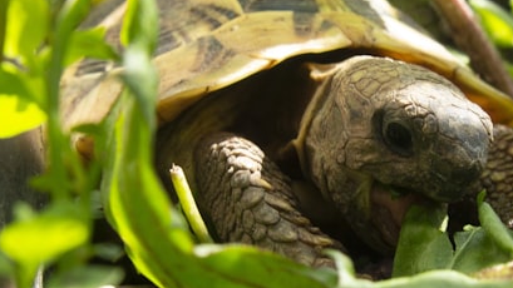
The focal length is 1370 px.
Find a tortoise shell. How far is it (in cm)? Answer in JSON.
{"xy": [261, 33], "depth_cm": 36.9}
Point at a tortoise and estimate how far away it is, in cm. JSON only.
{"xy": [317, 112], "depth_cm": 35.9}
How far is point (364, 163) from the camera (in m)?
0.338
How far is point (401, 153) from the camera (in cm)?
33.0
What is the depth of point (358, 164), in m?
0.340
